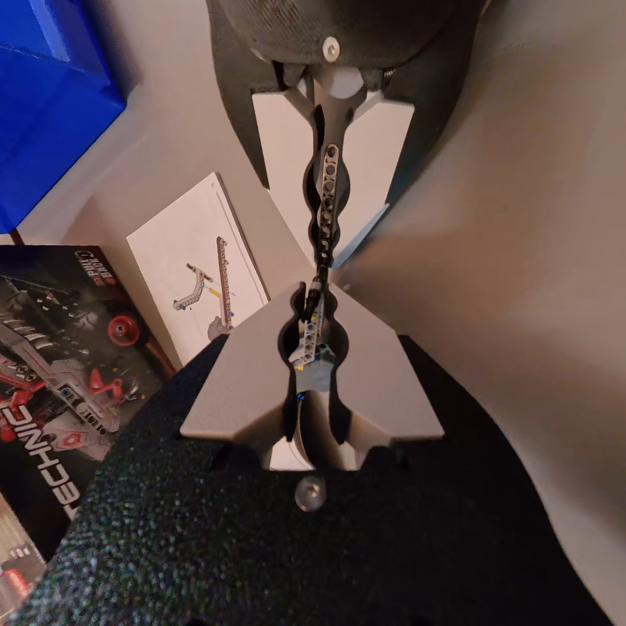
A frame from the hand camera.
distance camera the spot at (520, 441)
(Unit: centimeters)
18.0
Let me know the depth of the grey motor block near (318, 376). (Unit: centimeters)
19.4
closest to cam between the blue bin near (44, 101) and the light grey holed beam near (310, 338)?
light grey holed beam
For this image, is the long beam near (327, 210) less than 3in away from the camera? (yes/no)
no
